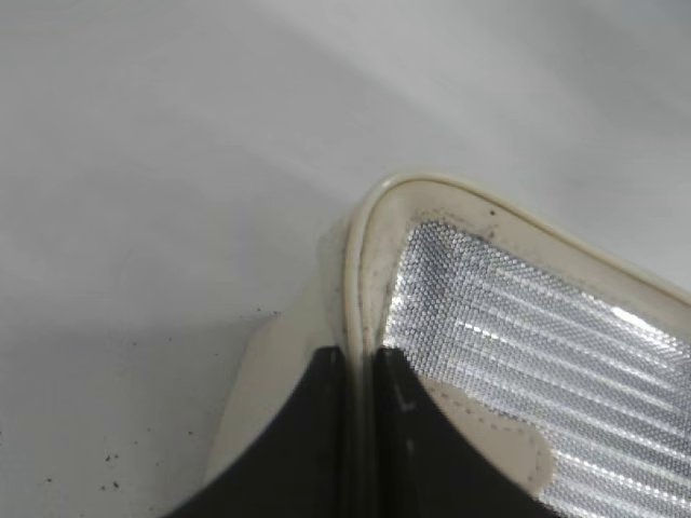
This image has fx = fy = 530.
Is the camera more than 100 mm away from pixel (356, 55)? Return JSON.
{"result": true}
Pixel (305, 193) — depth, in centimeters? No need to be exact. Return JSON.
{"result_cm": 22}
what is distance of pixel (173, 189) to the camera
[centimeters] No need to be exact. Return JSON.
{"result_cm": 21}
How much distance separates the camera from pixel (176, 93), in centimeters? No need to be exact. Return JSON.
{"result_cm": 22}
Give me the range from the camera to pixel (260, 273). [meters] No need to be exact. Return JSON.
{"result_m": 0.21}
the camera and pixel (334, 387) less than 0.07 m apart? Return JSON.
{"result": false}
